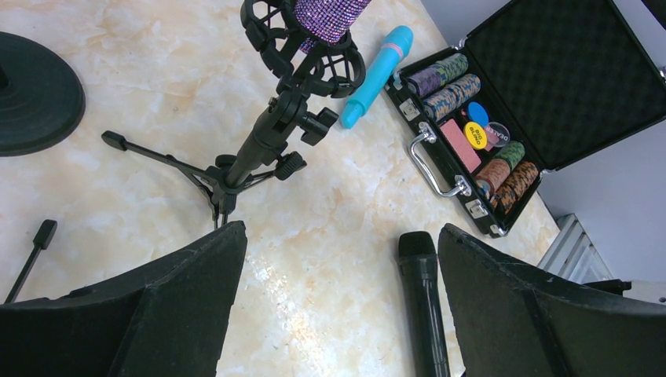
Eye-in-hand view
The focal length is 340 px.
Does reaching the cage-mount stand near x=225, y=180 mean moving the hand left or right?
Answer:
Left
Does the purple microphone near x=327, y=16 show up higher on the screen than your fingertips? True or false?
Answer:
True
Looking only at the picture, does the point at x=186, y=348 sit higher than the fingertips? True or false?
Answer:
False
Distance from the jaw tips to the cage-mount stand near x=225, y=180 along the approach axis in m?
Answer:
Around 0.102 m
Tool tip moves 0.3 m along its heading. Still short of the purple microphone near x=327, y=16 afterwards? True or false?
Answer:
False
